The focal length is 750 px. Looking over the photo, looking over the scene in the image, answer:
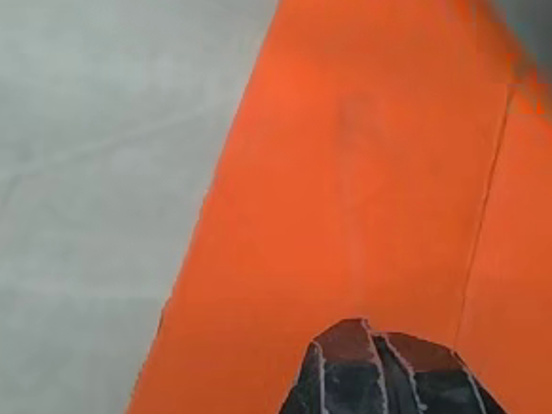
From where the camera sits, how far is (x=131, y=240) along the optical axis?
4.02 inches

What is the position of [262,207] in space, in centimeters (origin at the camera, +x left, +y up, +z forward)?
(0.2, 0.0, 10.8)

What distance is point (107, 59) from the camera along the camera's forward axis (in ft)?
0.372

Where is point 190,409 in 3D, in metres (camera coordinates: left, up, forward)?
(0.011, -0.025, 0.092)

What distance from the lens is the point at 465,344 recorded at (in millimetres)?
103

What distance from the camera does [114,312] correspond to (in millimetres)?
97

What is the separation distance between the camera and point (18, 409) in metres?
0.089

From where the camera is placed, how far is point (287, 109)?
115mm

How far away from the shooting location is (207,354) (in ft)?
0.317

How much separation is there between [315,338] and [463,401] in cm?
2.4

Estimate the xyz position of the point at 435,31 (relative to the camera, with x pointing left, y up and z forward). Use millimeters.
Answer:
(-26, 29, 124)

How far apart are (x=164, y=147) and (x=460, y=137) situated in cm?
4.6

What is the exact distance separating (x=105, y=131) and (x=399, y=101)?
0.148 ft

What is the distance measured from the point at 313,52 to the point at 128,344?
54 mm

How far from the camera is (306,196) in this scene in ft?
0.358

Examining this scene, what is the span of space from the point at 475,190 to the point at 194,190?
4.3 centimetres

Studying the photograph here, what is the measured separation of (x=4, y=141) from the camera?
10.5 centimetres
